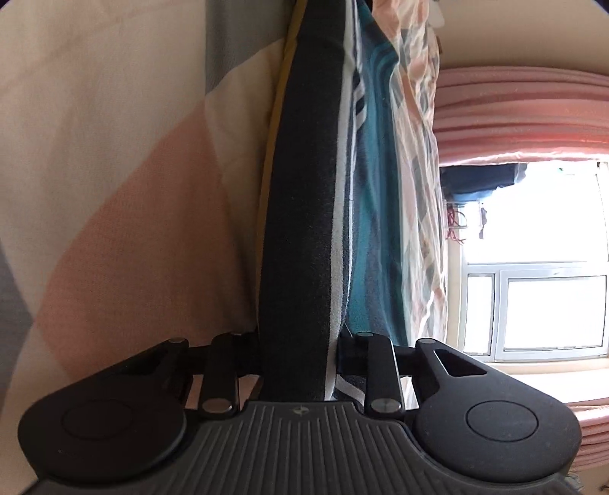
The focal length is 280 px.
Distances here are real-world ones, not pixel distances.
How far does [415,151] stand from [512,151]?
1.18 meters

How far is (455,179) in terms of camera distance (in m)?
1.71

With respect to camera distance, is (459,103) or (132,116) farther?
(459,103)

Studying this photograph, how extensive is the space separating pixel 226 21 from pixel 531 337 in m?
2.62

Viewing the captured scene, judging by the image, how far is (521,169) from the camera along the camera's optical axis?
4.758 ft

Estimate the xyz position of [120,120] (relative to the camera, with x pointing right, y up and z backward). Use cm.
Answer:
(-6.4, 4.9, -7.4)

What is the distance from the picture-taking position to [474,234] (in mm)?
1838

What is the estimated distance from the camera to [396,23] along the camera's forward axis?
518 millimetres

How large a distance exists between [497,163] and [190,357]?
181.9 cm

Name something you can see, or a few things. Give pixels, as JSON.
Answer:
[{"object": "window", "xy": [533, 312]}]

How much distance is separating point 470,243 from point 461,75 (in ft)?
4.14

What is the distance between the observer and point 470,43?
1171mm

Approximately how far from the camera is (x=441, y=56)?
137.9 cm

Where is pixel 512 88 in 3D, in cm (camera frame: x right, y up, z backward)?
(132.6, 110.2, -119.9)

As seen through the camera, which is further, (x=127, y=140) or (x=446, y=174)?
(x=446, y=174)

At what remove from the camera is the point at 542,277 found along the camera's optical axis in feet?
5.68

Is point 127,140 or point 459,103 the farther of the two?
point 459,103

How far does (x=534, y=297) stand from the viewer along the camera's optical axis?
1.77 meters
